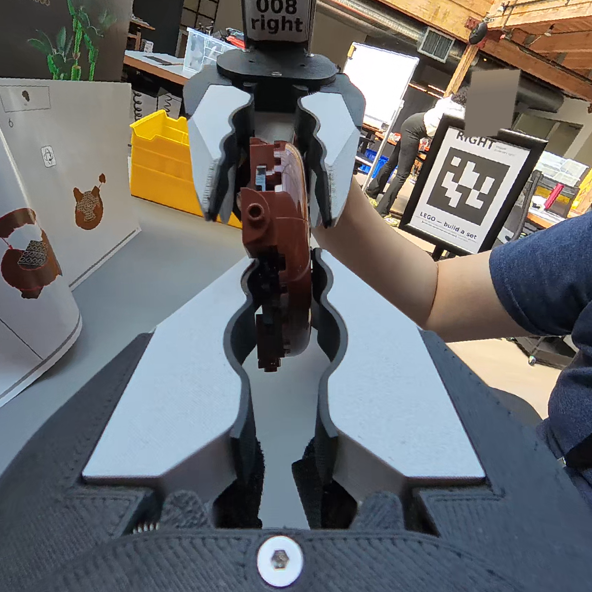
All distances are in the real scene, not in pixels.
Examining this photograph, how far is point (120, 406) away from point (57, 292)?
0.26 m

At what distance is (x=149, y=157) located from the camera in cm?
56.1

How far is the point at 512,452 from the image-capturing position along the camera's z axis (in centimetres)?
6.8

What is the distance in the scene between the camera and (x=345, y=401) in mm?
77

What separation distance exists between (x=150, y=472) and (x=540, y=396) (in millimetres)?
2461

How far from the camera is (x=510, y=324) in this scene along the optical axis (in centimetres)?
43.6

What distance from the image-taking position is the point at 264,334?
0.13 metres

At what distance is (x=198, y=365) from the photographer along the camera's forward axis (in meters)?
0.09

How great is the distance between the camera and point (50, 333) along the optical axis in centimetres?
27.7

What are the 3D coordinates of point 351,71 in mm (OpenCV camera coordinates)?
(576, -2304, 3955)

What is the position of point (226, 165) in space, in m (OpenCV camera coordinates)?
(-0.029, -0.056, 0.165)

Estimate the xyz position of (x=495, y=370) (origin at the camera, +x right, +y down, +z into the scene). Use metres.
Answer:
(1.115, 0.414, 2.179)

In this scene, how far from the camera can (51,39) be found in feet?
0.99

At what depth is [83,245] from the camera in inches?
14.99

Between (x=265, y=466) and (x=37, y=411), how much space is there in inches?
6.16
